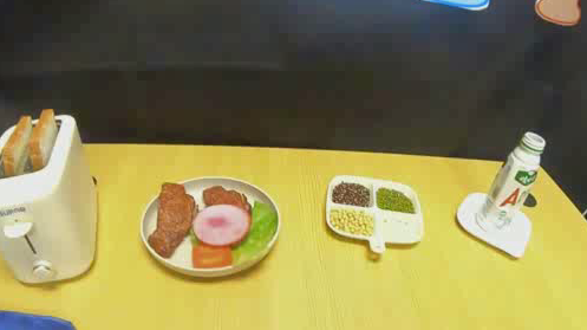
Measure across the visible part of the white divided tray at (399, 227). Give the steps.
Actual span ≈ 16.7 cm
Opposite edges: (325, 208), (422, 221)
Apparent span = √((422 − 325)² + (221 − 208)²) = 98 px
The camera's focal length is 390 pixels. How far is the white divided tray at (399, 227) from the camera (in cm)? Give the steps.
Distance from the camera = focal length × actual span / apparent span = 390 × 16.7 / 98 = 66.5 cm
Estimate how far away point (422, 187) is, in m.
0.74
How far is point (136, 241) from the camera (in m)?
0.54
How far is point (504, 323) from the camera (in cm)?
48.2
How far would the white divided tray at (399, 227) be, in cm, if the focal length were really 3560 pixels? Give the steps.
Distance from the camera = focal length × actual span / apparent span = 3560 × 16.7 / 98 = 606.7 cm
